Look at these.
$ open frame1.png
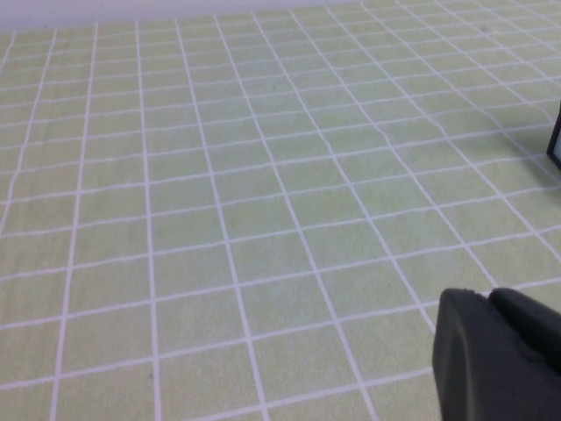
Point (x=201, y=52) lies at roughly 583 millimetres from the camera.
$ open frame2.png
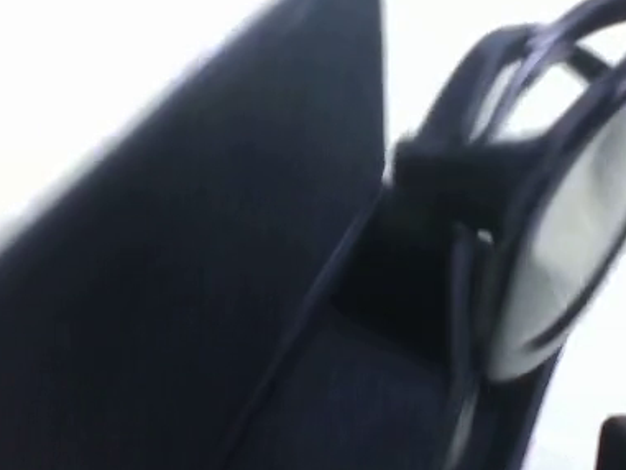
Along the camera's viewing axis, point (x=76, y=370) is 147 millimetres out.
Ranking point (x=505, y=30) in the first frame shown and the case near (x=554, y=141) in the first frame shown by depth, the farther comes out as point (x=505, y=30) in the first frame shown.
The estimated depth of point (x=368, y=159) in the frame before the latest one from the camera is 406 millimetres.
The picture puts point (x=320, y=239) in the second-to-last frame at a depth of 338 millimetres.
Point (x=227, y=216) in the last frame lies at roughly 187 millimetres from the camera.
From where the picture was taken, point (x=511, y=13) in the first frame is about 647 millimetres away.
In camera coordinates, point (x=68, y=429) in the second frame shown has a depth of 149 millimetres.
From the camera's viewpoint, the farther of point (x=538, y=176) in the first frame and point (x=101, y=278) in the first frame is point (x=538, y=176) in the first frame.
